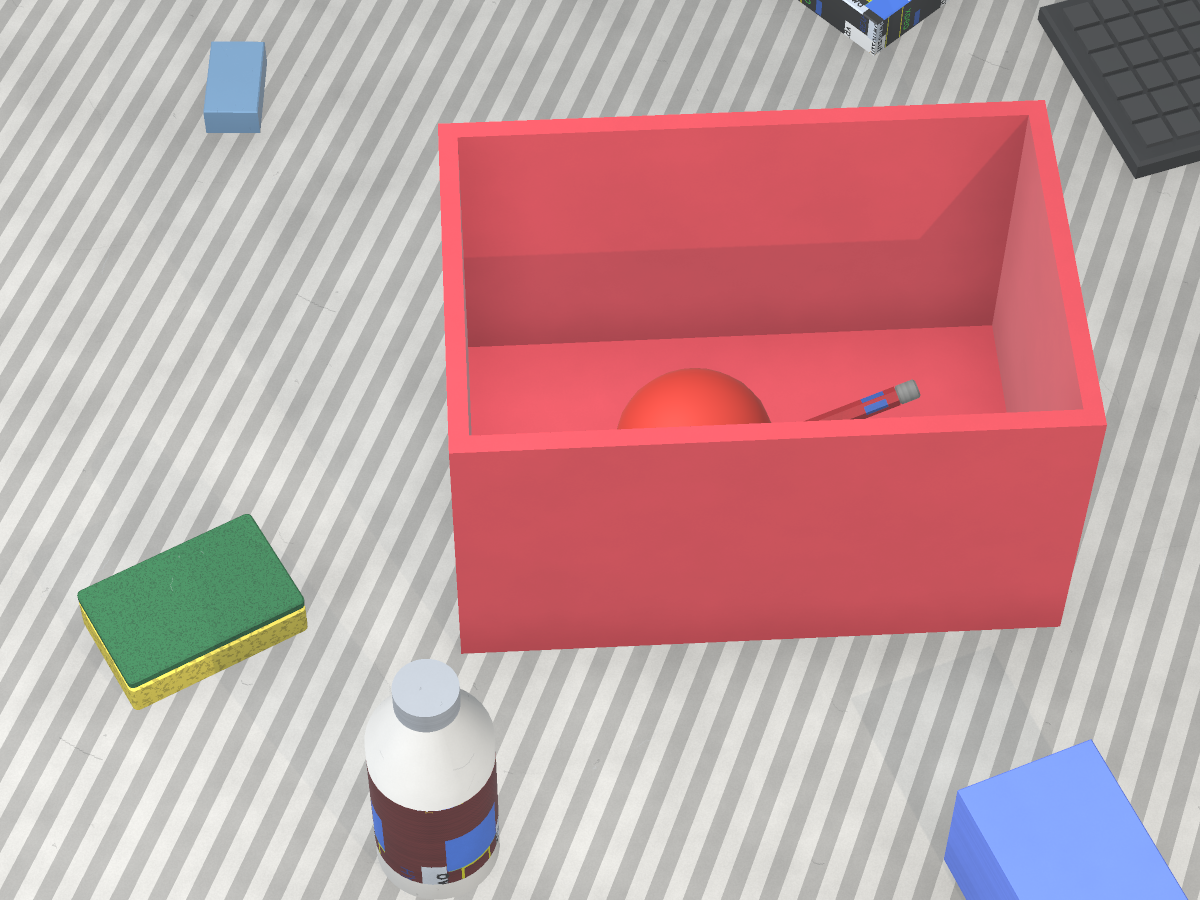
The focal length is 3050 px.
Is the block at (235, 87) out past 3 meters from the camera? (yes/no)
Answer: no
Would the sponge at (192, 611) be more than 0.65 meters from the camera in this shot? (yes/no)
Answer: yes
Is the camera more than 1.1 meters away from the spot at (682, 569)? (yes/no)
Answer: yes
